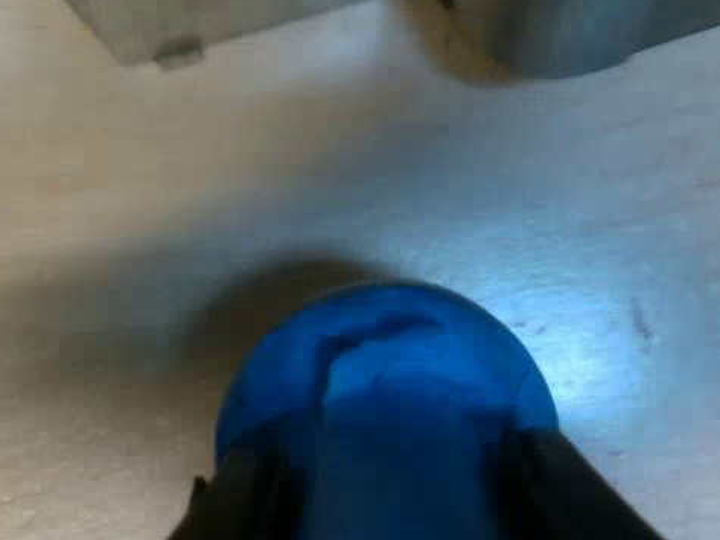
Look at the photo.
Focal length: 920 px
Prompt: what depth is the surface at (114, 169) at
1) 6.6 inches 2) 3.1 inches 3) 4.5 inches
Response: 1

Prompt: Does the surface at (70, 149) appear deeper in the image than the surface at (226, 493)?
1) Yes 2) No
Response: 1

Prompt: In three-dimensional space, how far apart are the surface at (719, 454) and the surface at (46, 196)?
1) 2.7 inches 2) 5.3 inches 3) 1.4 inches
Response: 2

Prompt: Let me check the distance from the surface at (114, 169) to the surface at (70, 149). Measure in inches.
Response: 0.3 inches

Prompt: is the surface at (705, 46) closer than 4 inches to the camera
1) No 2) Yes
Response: 1

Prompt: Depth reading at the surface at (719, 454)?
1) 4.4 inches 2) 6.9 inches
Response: 2

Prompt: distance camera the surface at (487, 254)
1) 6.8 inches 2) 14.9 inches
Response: 1

